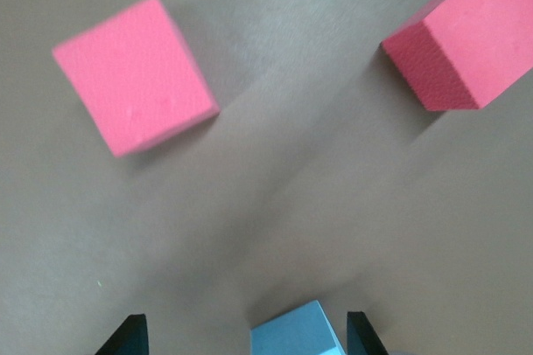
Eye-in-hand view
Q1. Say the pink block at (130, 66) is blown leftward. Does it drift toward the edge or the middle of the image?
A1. the edge

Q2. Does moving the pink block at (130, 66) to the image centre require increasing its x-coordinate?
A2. yes

